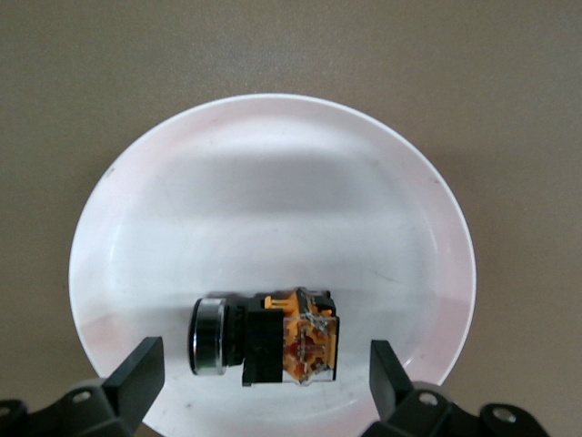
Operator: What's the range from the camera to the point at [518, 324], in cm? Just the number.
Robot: 19
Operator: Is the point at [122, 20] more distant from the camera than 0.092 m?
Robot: yes
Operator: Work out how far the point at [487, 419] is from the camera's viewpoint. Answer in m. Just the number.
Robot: 0.10
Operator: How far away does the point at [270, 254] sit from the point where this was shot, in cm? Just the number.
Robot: 17
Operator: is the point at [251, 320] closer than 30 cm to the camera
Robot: yes
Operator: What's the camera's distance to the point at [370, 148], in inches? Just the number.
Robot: 6
